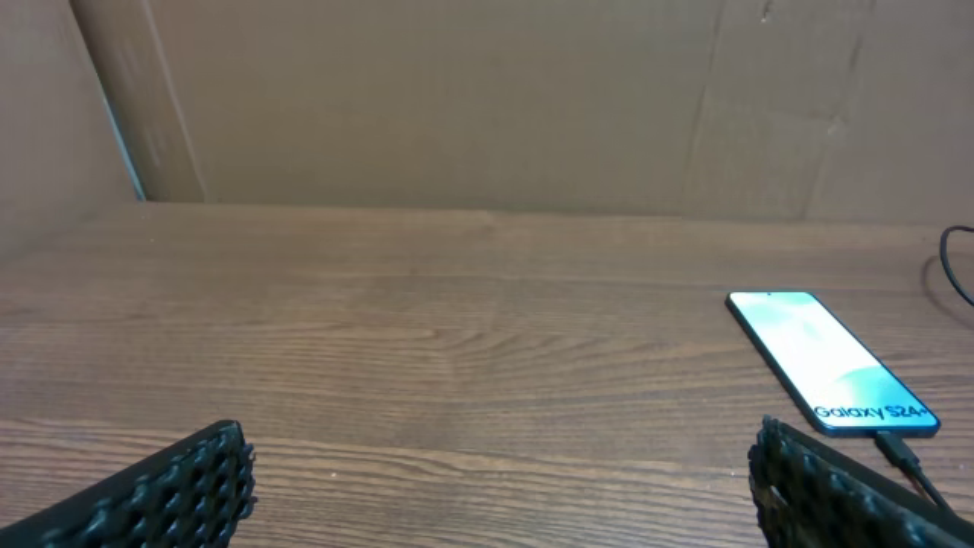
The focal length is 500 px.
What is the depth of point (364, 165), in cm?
63.0
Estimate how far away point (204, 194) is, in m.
0.686
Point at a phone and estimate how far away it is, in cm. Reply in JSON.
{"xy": [854, 401], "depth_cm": 32.1}
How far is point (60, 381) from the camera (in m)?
0.360
